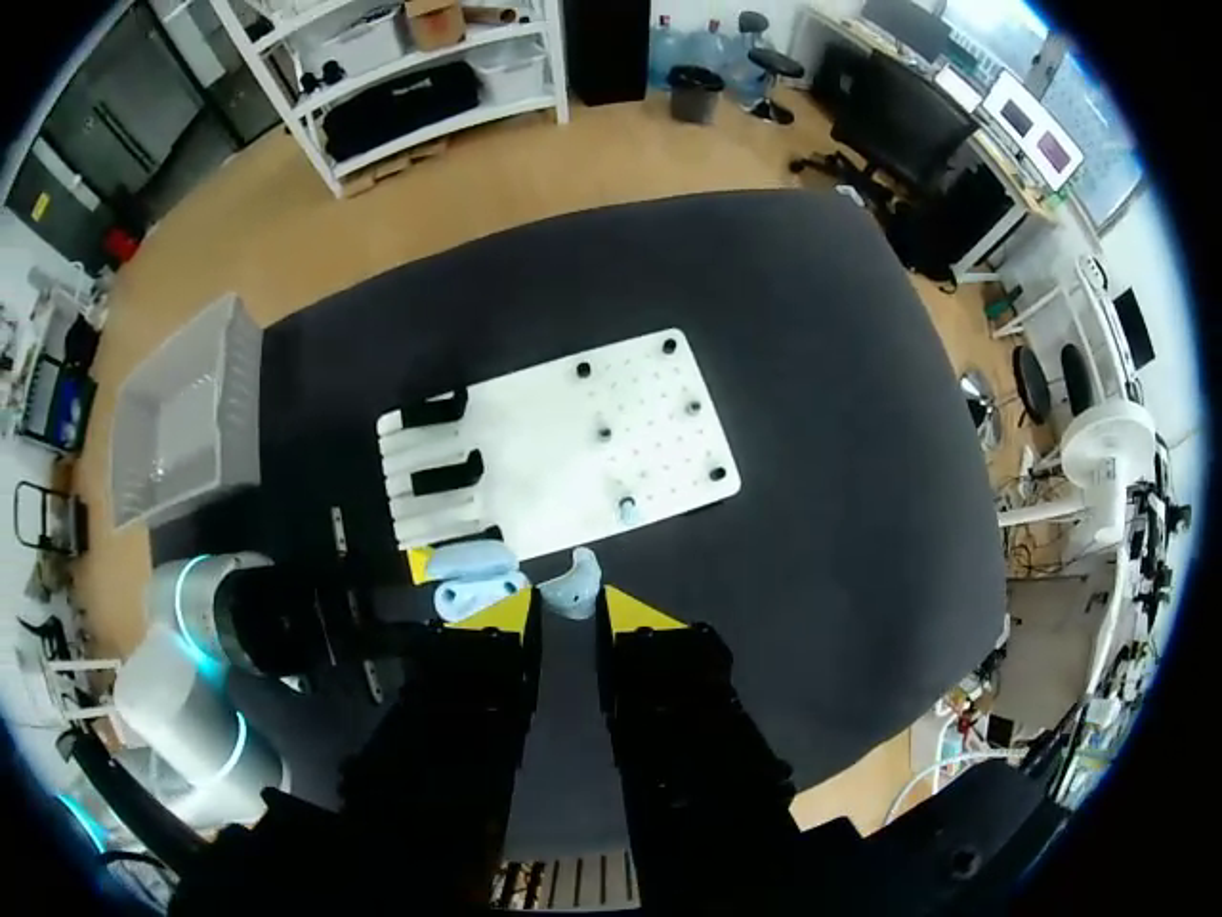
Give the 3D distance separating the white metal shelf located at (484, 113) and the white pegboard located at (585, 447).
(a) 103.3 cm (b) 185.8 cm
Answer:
b
